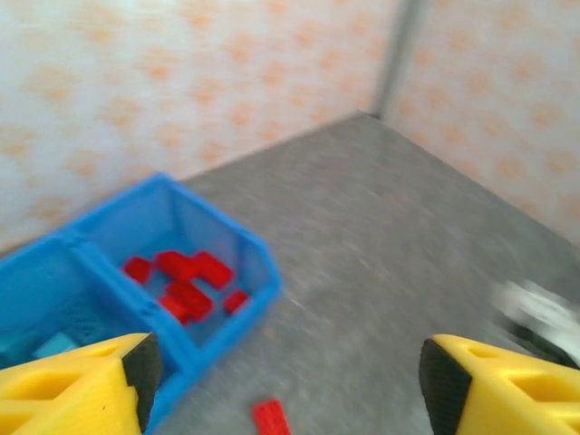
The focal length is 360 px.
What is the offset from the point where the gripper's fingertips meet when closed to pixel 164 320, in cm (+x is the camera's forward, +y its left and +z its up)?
(27.1, 12.6, -7.0)

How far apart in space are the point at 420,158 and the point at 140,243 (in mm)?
605

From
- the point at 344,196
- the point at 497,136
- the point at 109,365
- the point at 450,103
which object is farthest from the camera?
the point at 450,103

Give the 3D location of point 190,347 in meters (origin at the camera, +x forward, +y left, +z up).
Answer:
(0.381, 0.102, -0.139)

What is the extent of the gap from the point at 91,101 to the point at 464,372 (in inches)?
22.24

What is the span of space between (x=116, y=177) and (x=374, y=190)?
1.557 feet

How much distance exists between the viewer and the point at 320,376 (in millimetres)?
450

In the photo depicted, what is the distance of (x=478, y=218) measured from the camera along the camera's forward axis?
676 millimetres

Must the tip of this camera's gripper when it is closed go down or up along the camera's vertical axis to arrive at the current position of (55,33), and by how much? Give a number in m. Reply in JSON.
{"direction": "up", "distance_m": 0.259}

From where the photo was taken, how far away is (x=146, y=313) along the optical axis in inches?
14.68

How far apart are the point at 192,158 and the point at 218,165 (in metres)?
0.061

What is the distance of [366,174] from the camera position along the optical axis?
739 millimetres

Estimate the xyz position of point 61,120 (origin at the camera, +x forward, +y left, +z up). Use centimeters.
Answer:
(49.1, 31.2, 13.5)

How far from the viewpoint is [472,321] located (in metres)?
0.524

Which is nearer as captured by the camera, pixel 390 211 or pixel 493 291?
pixel 493 291

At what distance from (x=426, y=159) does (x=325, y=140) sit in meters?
0.229

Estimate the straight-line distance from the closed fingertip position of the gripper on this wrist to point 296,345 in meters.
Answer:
0.405

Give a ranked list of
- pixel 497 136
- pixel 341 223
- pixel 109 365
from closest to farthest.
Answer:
1. pixel 109 365
2. pixel 341 223
3. pixel 497 136

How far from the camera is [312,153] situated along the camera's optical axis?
77.1 cm

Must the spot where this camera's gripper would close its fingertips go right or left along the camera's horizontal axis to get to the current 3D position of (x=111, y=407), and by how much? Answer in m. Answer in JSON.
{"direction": "left", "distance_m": 0.035}

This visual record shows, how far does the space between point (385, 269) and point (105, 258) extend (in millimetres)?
406

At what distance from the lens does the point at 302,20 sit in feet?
2.073

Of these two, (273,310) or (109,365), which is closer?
(109,365)

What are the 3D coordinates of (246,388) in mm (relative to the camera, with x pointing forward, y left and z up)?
(432, 47, -207)

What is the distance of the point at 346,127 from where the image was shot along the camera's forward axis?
0.855m

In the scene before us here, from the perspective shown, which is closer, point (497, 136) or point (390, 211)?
point (390, 211)

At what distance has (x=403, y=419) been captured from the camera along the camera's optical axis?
42.4 centimetres
